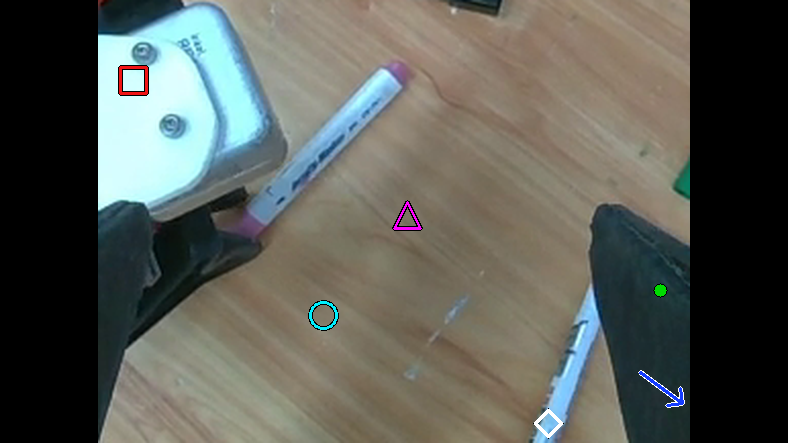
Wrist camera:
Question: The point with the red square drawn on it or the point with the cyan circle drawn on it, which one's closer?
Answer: the point with the red square drawn on it

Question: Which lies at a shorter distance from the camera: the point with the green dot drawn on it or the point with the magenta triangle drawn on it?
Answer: the point with the green dot drawn on it

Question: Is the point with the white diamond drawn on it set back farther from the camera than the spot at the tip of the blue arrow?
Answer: yes

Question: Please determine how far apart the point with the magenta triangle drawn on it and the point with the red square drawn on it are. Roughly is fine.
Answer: roughly 18 centimeters

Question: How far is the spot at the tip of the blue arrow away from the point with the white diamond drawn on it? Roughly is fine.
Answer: roughly 22 centimeters

